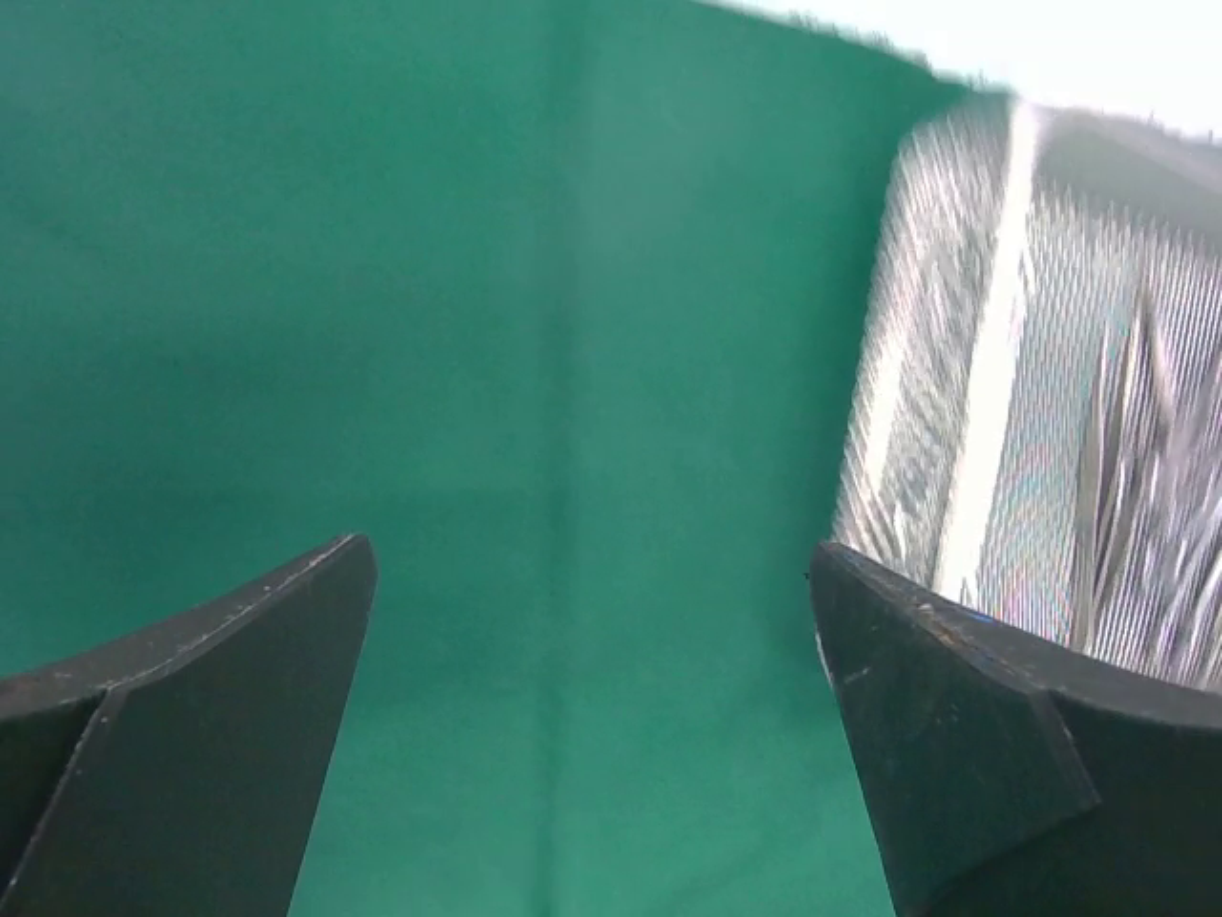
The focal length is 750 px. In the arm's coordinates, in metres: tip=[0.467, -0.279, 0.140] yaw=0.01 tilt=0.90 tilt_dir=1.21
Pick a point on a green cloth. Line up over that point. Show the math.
Green cloth: pixel (489, 287)
Going straight down, the gripper lands at: (452, 499)
Gap right in the image: about 0.013 m
Gap up in the image: about 0.071 m
Image right, in the arm's axes = (cos(yaw), sin(yaw)) = (cos(0.01), sin(0.01)) = (1.000, 0.010)
Image up, in the arm's axes = (-sin(yaw), cos(yaw)) = (-0.010, 1.000)
Move = gap right * image right + gap up * image up = 0.013 * (1.000, 0.010) + 0.071 * (-0.010, 1.000) = (0.012, 0.071) m
Target = tip + move = (0.467, -0.279) + (0.012, 0.071) = (0.479, -0.208) m
Distance to move = sqrt(0.012^2 + 0.071^2) = 0.072 m
Lined up already (within 0.02 m)? 0.072 >= 0.02, so no
